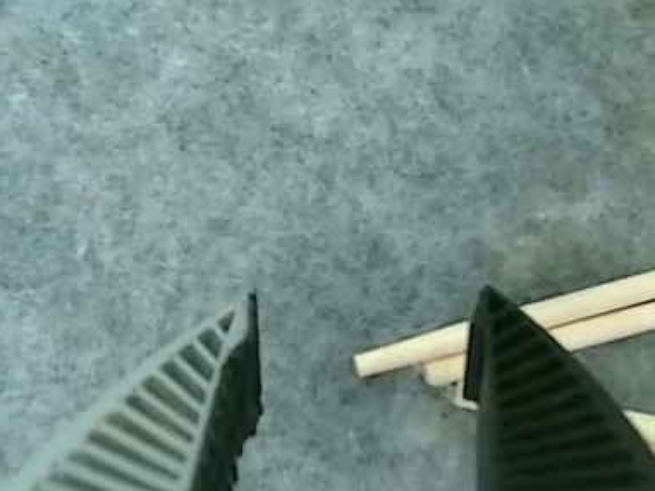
the spot at pixel 110,306 observed depth: 0.146 metres
the spot at pixel 557,21 depth: 0.148 metres
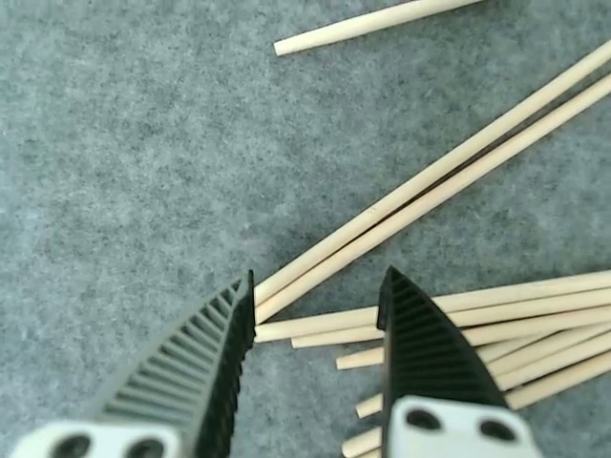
the spot at pixel 177,127 observed depth: 0.146 metres
the spot at pixel 185,298 depth: 0.148 metres
